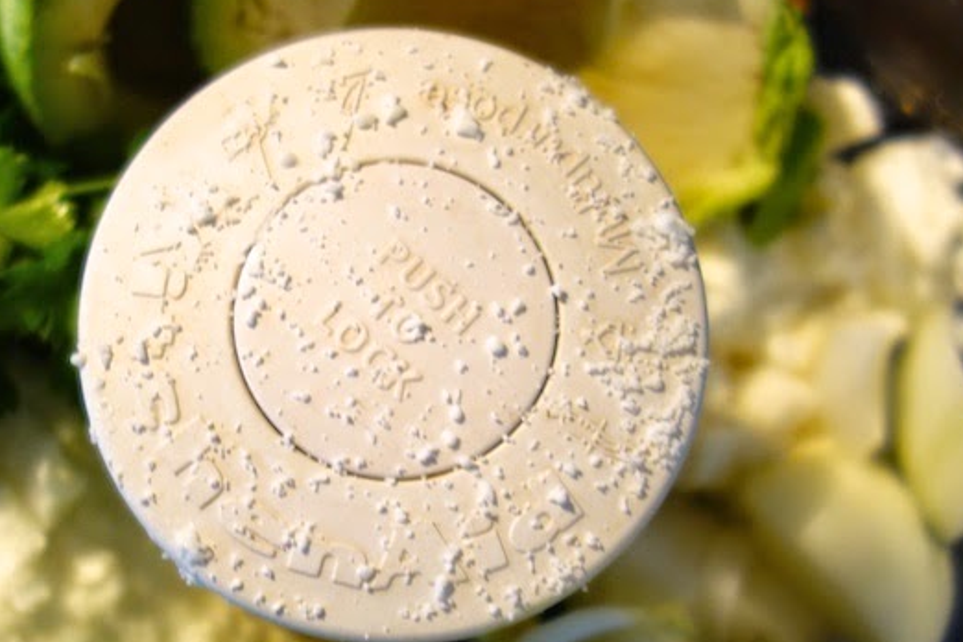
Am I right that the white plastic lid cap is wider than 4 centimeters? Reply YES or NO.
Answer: YES
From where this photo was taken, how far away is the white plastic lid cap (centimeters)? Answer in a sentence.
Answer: The white plastic lid cap sits about 20.4 centimeters away.
